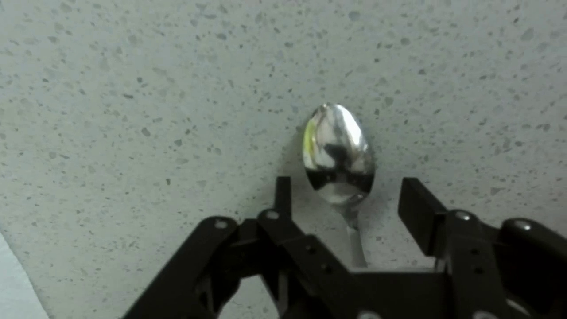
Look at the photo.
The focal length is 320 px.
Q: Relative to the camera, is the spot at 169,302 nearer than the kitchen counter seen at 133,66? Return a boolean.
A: True
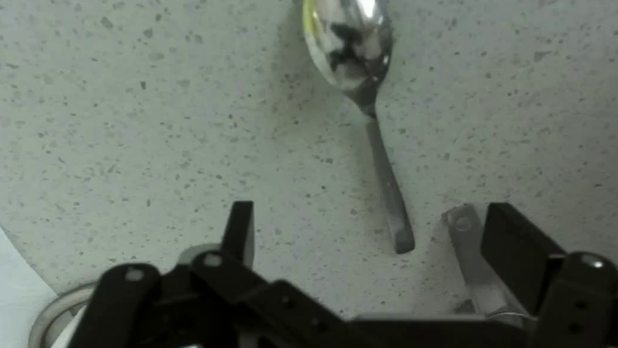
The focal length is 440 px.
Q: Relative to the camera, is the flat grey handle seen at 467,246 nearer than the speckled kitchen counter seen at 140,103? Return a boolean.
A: False
